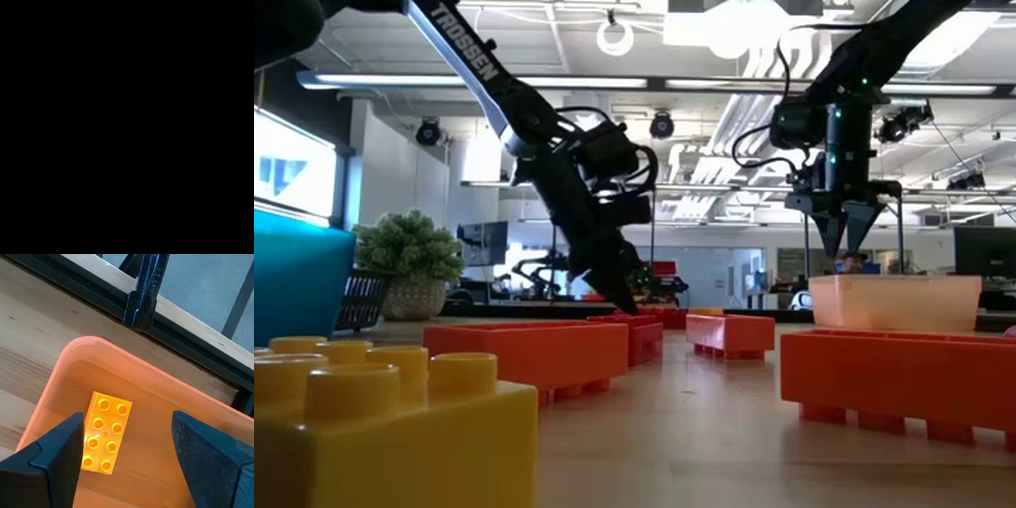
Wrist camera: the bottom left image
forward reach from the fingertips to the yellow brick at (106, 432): 6.6 cm
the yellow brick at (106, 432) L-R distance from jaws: 1.3 cm left
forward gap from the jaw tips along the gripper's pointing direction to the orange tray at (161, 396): 10.6 cm
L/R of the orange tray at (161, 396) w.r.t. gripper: Right
